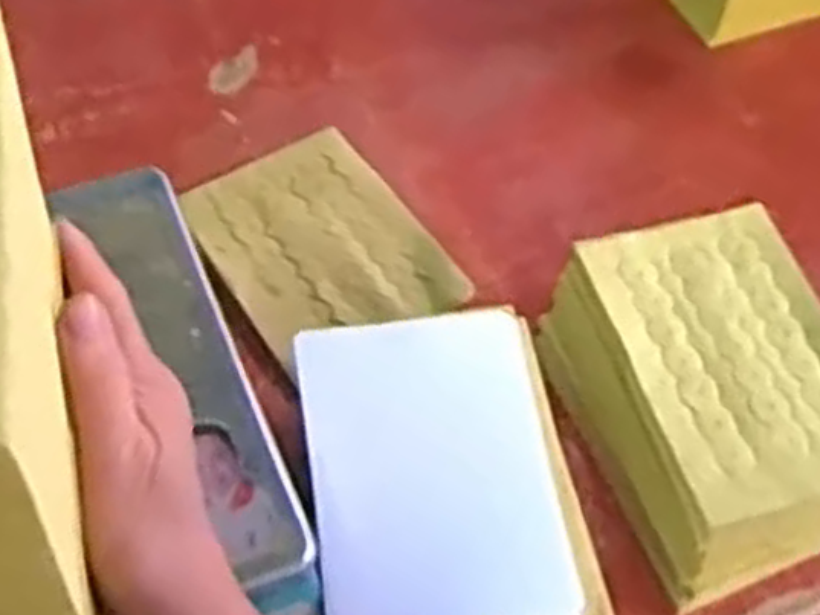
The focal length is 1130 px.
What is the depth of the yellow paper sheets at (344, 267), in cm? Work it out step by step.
Endpoints: (179, 199), (473, 295)
Physical span ≈ 19.0 cm
Span in pixels = √((473 - 179)² + (295 - 199)²) = 309 px
Distance = focal length · physical span / span in pixels = 1130 · 19.0 / 309 = 69.5 cm
